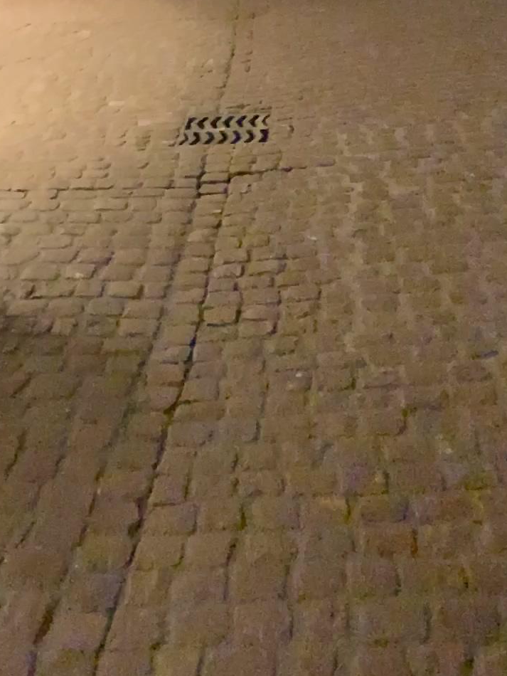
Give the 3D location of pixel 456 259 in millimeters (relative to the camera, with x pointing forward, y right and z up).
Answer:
(3181, 564, 219)

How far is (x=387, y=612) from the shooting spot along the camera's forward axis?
1.93 metres

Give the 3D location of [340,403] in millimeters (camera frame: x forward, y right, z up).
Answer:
(2552, 189, -141)

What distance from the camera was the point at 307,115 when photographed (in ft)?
15.1

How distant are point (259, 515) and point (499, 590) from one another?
1.56 ft

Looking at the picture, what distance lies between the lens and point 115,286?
320 centimetres

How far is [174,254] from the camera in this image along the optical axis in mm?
3387

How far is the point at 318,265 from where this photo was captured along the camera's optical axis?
3248 mm

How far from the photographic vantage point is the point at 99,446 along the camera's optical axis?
2478 mm

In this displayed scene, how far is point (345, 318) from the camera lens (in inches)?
116

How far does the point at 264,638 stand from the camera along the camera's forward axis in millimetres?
1910

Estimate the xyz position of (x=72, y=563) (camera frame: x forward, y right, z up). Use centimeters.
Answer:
(213, -33, -41)

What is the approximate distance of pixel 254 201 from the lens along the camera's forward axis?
3741 millimetres
